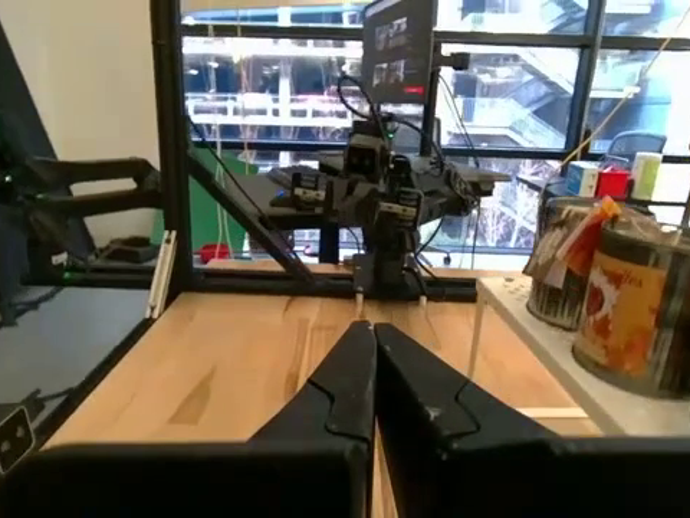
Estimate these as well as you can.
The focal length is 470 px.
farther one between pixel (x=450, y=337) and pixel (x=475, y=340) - pixel (x=450, y=337)
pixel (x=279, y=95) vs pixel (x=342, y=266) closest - pixel (x=342, y=266)
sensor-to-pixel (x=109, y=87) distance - 3.00 m
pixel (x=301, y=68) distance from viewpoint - 3.44 m
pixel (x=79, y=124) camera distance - 3.05 m
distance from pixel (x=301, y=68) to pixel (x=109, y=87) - 1.33 m
